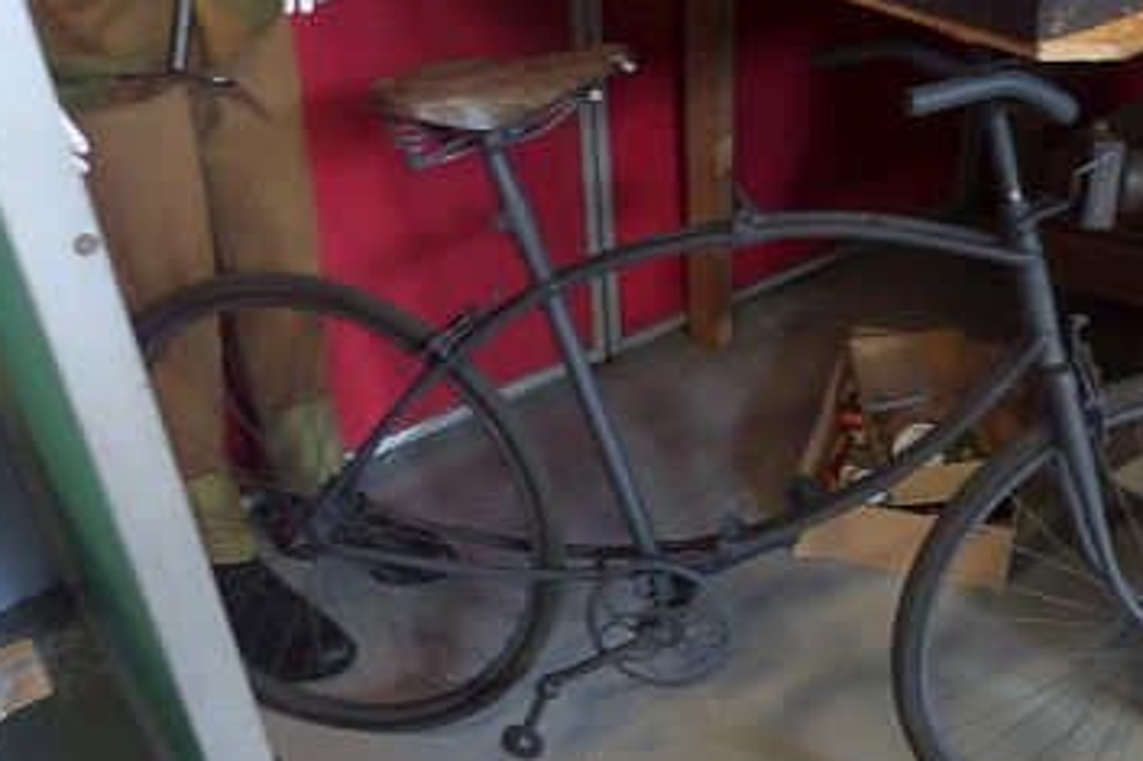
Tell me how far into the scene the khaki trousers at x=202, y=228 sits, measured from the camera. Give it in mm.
About 2763 millimeters
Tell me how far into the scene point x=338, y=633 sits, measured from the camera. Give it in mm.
About 3122 millimeters
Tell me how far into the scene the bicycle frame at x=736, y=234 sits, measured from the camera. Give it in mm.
About 2470 millimeters
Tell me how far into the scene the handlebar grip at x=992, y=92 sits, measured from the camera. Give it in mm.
About 2343 millimeters
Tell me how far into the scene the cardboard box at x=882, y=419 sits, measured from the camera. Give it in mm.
About 3349 millimeters
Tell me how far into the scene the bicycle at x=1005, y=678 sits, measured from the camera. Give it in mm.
About 3103 millimeters
